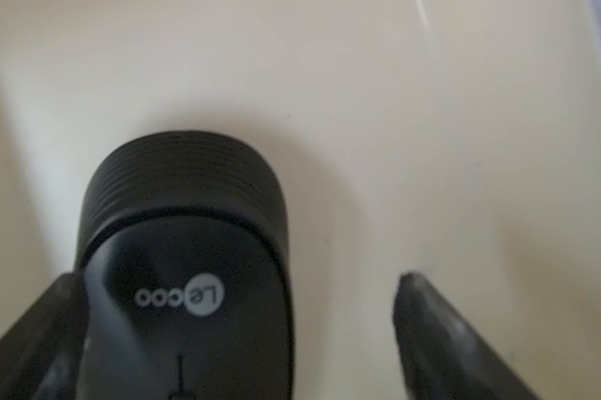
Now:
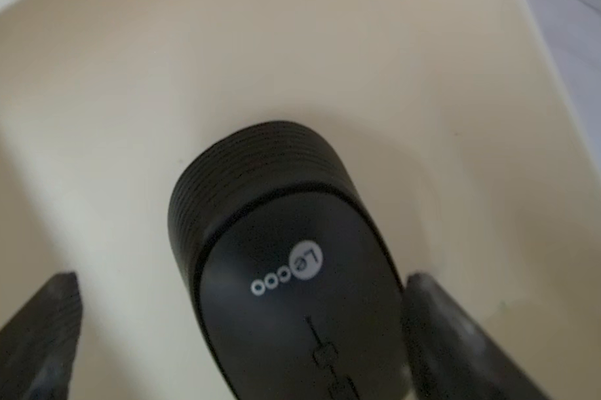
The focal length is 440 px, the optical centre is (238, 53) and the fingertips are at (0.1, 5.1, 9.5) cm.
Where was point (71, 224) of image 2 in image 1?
[51, 184]
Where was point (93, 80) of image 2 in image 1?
[98, 36]
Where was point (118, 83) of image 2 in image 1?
[123, 45]
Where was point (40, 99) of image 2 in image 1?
[39, 47]
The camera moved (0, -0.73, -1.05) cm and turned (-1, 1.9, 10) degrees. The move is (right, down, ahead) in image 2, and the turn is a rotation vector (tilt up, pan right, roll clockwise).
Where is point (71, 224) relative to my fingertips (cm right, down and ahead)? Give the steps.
Same point in image 1: (51, 184)
Lens distortion: small, but non-square pixels can throw off triangulation
Depth by eye ~ 14.2 cm
Right of the camera ~ -5.4 cm
Down from the camera ~ 5.2 cm
Offset = (right, down, depth) - fingertips = (-5.4, 5.2, 14.2) - (0.1, 5.1, 9.5) = (-5.5, 0.1, 4.7) cm
Between the fingers? no
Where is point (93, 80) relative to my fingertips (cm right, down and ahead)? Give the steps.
Same point in image 1: (98, 36)
Lens distortion: small, but non-square pixels can throw off triangulation
Depth by eye ~ 14.3 cm
Right of the camera = (x - centre x) * depth / focal length = (93 - 238) * 14.3 / 440 = -4.7 cm
Down from the camera = (y - centre y) * depth / focal length = (80 - 53) * 14.3 / 440 = 0.9 cm
Offset = (right, down, depth) - fingertips = (-4.7, 0.9, 14.3) - (0.1, 5.1, 9.5) = (-4.8, -4.2, 4.8) cm
Between the fingers? no
